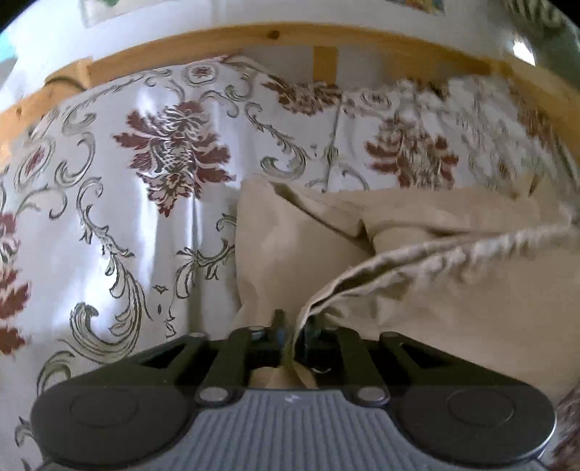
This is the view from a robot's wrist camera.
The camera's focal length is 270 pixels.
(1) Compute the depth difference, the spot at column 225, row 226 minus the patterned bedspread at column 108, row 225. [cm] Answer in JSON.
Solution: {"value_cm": 6.6}
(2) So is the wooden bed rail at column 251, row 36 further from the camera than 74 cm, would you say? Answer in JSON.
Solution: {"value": false}
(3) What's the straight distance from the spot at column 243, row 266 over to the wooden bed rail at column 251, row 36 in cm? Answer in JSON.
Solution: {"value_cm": 45.4}
